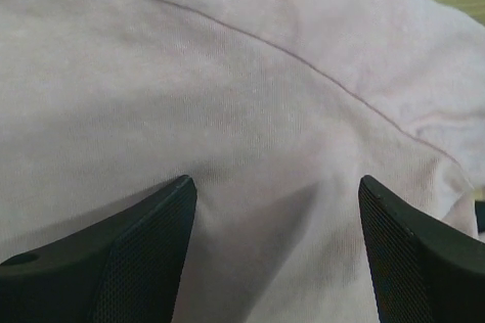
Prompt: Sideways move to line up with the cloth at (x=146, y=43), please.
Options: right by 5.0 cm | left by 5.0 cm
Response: left by 5.0 cm

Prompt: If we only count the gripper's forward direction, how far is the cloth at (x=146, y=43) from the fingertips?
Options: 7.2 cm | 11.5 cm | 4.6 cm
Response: 4.6 cm

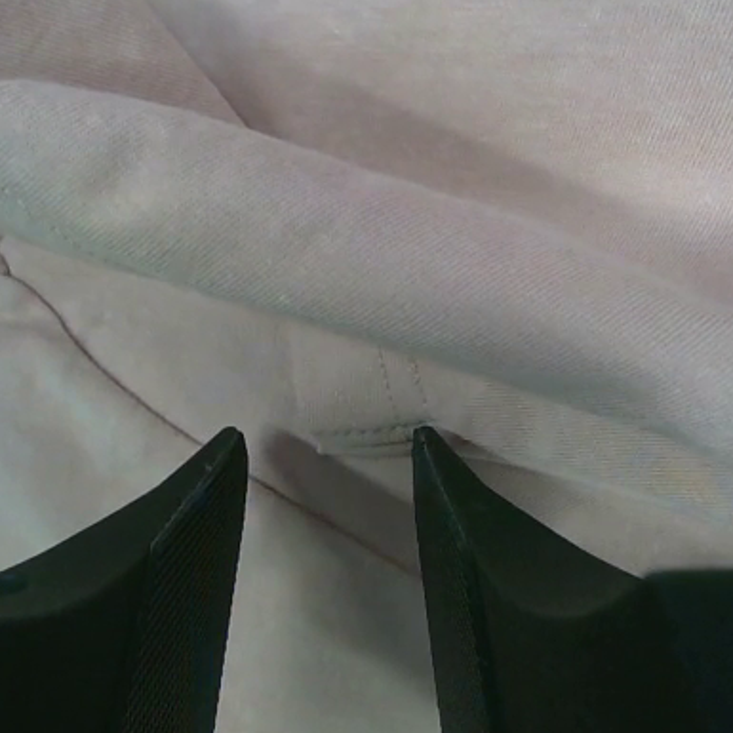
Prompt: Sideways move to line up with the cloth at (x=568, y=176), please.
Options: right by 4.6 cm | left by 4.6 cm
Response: right by 4.6 cm

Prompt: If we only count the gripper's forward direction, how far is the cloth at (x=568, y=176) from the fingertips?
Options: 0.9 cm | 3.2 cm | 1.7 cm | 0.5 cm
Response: 3.2 cm

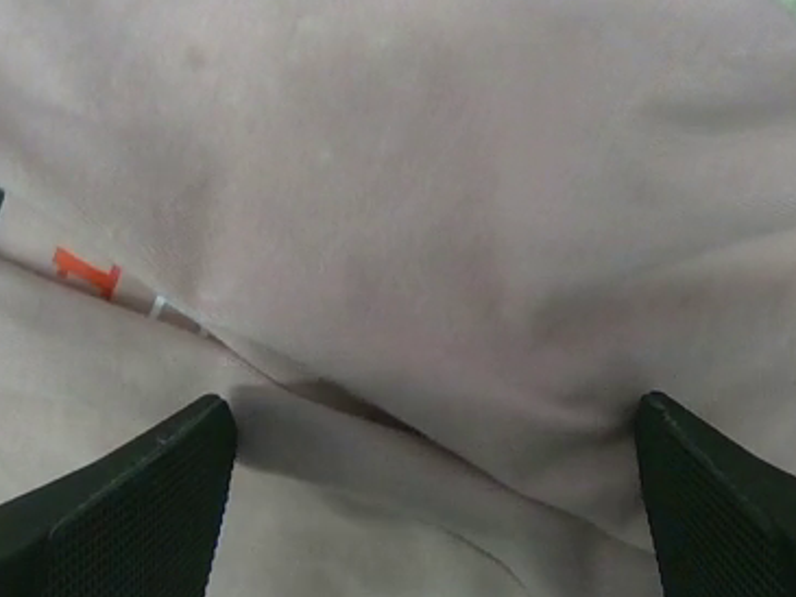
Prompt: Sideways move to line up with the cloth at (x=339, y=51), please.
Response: left by 1.5 cm

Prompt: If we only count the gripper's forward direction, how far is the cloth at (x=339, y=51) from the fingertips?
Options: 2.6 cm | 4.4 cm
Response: 4.4 cm

